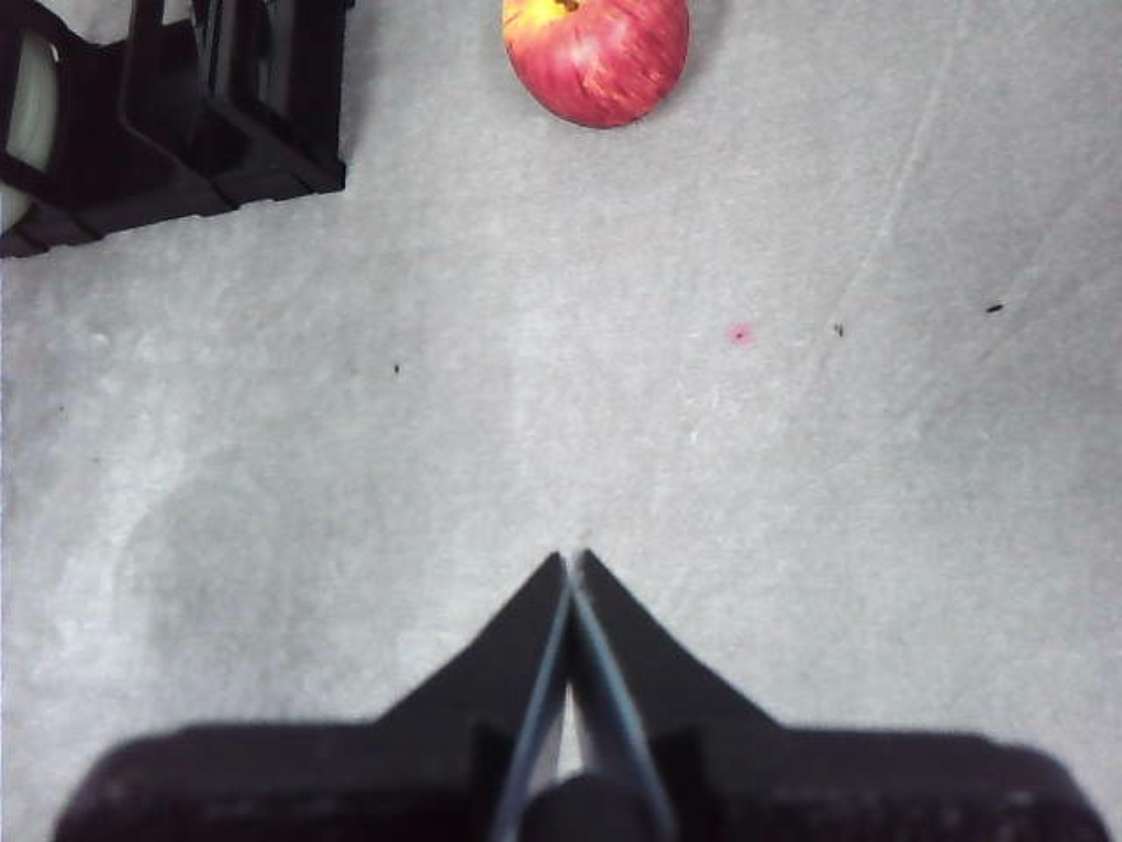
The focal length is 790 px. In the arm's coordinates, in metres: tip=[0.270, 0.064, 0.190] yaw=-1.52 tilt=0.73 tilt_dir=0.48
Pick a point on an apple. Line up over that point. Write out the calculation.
Apple: pixel (598, 62)
Where the gripper would land: (738, 615)
Offset right in the image ≈ -0.033 m
Offset up in the image ≈ 0.203 m
Image right, in the arm's axes = (cos(yaw), sin(yaw)) = (cos(-1.52), sin(-1.52)) = (0.051, -0.999)
Image up, in the arm's axes = (-sin(yaw), cos(yaw)) = (0.999, 0.051)
Move = offset right × image right + offset up × image up = -0.033 × (0.051, -0.999) + 0.203 × (0.999, 0.051) = (0.201, 0.043) m
New position = tip + move = (0.270, 0.064) + (0.201, 0.043) = (0.471, 0.107) m
Distance to move = √(0.201² + 0.043²) = 0.206 m
Lined up already (within 0.02 m)? 0.206 ≥ 0.02, so no
